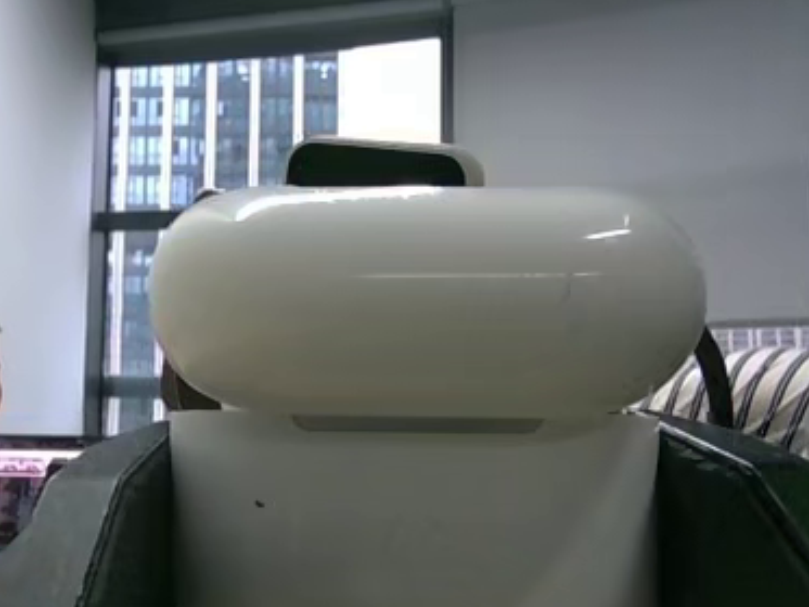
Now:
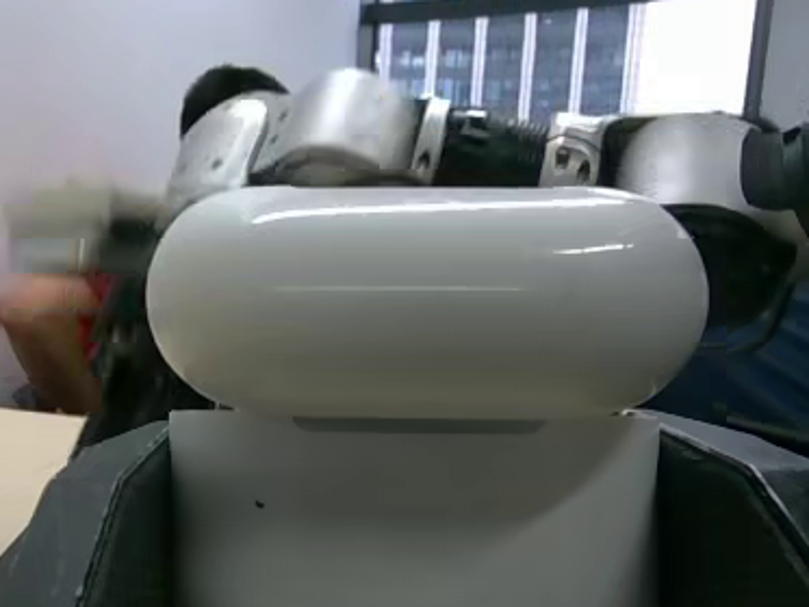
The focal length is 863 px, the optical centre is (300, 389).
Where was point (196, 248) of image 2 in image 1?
moved
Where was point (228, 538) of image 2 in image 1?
moved
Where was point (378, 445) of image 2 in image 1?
moved
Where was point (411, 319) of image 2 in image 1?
moved
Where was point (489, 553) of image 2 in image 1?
moved
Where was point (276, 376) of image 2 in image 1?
moved
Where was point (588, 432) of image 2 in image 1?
on the gripper
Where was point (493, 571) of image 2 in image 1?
moved
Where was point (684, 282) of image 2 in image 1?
on the gripper
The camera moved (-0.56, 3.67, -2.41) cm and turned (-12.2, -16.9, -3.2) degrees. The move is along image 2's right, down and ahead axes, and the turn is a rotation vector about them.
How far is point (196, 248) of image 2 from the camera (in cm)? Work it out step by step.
Same point in image 1: it moved, so can't triangulate
Depth by eye ≈ 7.7 cm
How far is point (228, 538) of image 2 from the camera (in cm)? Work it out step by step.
Same point in image 1: it moved, so can't triangulate
Depth by eye ≈ 8.9 cm
